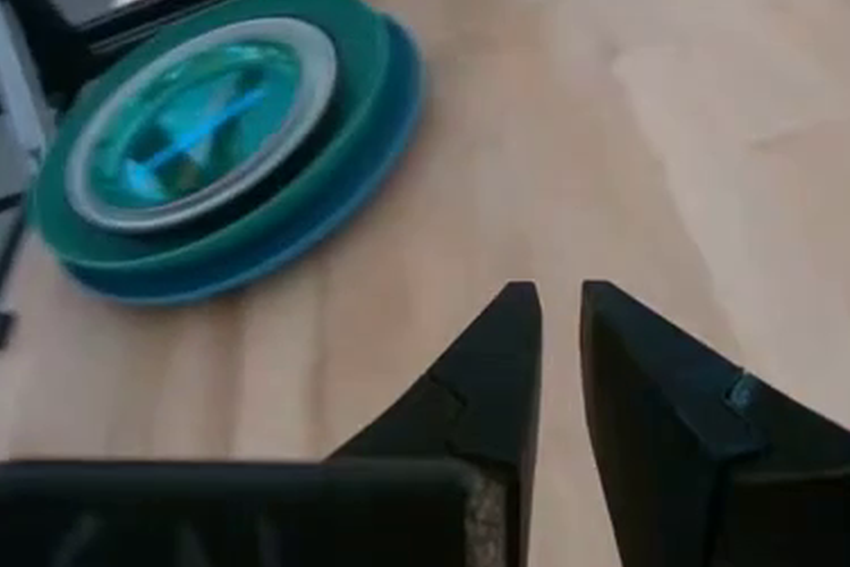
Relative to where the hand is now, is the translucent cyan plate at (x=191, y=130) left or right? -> Left
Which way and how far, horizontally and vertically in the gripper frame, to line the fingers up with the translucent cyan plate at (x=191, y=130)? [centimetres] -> Left 20 cm / down 8 cm
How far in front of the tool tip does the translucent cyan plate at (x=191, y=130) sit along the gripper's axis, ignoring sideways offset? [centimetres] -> Around 35 cm
